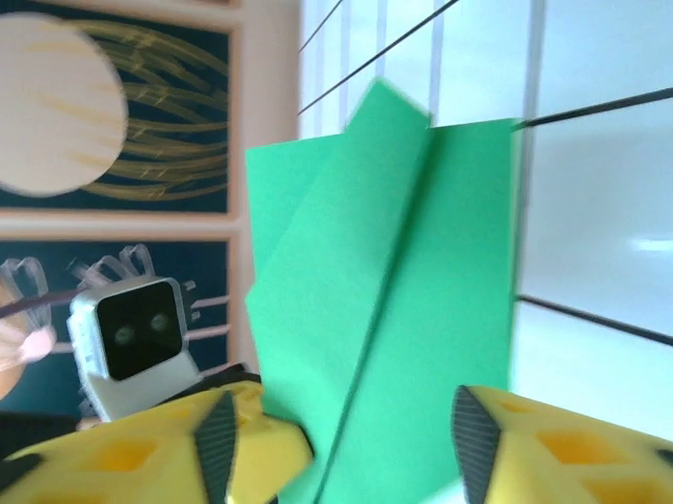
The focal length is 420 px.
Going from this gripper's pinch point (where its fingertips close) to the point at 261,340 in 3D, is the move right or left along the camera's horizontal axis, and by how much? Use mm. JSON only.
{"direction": "left", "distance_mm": 31}

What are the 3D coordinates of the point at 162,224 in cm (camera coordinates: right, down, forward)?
(-28.9, -5.4, 68.8)

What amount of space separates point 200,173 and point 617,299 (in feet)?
2.11

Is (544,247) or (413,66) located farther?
(413,66)

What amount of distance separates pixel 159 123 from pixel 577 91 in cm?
63.3

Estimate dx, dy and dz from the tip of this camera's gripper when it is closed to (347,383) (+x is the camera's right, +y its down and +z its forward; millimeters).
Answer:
(2, 10, 52)

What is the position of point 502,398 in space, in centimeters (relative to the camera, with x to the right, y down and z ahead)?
(3.3, 2.8, 8.1)

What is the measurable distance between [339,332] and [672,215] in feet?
0.47

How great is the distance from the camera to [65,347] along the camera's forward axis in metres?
0.65

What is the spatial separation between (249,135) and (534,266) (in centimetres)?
58.6

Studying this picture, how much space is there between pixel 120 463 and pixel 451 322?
0.09m

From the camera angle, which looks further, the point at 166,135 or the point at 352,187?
the point at 166,135

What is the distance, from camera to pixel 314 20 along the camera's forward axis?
1.990ft

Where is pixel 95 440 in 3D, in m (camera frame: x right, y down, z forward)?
(-0.041, 0.031, 0.069)

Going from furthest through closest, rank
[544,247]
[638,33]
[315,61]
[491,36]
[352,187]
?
[315,61]
[491,36]
[544,247]
[638,33]
[352,187]

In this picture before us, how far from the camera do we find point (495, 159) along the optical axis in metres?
0.11

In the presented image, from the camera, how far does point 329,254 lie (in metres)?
0.14

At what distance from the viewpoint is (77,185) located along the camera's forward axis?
0.64 m

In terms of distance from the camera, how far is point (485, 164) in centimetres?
11.0

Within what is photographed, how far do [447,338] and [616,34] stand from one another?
168mm

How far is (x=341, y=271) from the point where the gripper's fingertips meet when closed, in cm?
5.2

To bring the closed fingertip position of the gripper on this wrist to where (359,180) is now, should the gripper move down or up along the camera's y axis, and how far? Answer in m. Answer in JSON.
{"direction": "up", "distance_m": 0.058}

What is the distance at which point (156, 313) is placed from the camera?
0.21 m

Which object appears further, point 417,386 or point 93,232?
point 93,232

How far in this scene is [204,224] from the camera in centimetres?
70.8

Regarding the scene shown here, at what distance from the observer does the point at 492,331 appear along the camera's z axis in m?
0.12

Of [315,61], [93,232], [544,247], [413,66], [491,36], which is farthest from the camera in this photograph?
[93,232]
